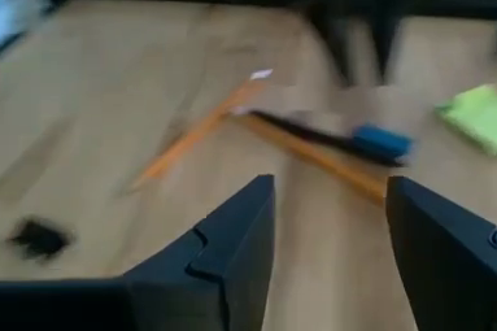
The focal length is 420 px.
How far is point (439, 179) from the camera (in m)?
0.330
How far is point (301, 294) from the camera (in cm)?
25.3
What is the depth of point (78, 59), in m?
0.447
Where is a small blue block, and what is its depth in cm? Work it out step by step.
Pixel: (380, 140)
Edges: (353, 131), (410, 151)
Size in pixels = √((410 - 353)² + (151 - 131)²) = 60 px
Physical size ≈ 4.9 cm
Depth = focal length × physical size / size in pixels = 420 × 4.9 / 60 = 34.3 cm
